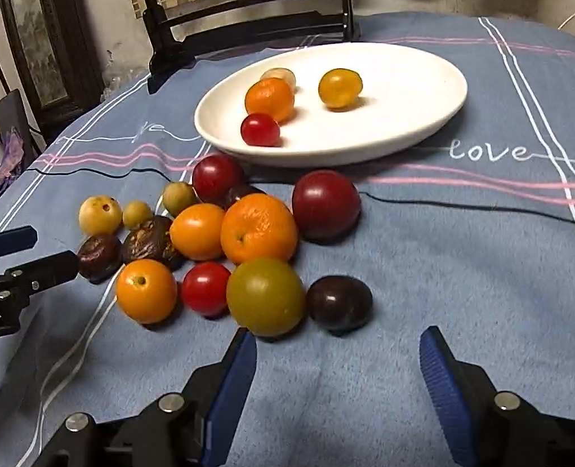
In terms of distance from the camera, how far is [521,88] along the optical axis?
279 millimetres

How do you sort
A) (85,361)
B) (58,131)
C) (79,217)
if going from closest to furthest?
1. (85,361)
2. (79,217)
3. (58,131)

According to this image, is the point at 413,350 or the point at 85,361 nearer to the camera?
the point at 413,350

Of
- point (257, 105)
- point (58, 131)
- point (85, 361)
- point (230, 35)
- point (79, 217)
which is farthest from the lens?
point (58, 131)

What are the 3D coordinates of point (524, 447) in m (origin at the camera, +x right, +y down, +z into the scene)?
(0.047, 0.045, 0.049)

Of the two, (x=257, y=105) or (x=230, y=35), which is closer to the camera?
(x=257, y=105)

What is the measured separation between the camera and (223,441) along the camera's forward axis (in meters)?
0.076

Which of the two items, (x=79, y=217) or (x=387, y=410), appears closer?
(x=387, y=410)

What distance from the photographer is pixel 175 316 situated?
7.64 inches

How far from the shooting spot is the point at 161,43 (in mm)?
539

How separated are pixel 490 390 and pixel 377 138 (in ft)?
0.564

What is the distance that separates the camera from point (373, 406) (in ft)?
0.432

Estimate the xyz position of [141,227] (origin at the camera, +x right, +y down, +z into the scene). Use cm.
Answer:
(-10.2, -0.5, 22.5)

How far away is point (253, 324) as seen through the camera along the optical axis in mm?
156

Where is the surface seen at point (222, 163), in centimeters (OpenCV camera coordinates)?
(-4.7, -4.9, 24.0)

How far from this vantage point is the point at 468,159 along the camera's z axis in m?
0.227

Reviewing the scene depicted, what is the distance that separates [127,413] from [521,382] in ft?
0.638

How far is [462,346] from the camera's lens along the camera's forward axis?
138 mm

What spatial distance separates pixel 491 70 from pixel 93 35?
173.9 cm

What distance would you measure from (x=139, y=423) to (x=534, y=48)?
21.96 inches

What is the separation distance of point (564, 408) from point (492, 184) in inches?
5.83

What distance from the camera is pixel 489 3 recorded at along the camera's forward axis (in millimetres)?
770

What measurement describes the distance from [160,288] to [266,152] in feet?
0.360
